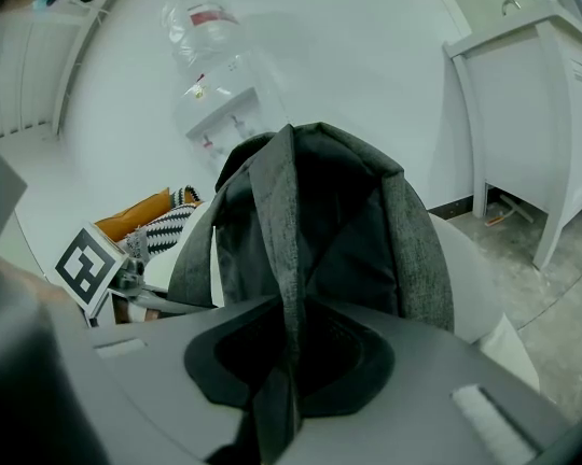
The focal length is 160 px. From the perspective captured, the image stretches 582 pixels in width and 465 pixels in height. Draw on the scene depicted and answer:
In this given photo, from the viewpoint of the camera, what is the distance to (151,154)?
780mm

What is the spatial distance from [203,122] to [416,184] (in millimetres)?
841

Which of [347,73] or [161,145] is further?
[161,145]

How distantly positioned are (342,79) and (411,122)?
1.056 ft

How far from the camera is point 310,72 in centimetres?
45.1

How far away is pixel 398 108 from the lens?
0.452 metres

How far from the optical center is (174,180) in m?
0.845

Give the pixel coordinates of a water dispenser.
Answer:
(211, 62)

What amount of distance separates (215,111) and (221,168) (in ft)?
0.525

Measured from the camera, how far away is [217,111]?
0.330 meters

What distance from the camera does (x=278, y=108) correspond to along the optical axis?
318mm

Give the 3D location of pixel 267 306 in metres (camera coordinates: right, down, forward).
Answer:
(-0.014, 0.044, 0.093)

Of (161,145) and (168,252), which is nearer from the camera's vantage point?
(168,252)

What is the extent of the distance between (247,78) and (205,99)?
0.127 m

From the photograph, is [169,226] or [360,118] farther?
[169,226]

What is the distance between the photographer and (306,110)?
53.7 cm

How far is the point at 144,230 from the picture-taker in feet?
1.753

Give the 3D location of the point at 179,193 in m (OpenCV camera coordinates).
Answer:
(-0.648, -0.216, 0.824)
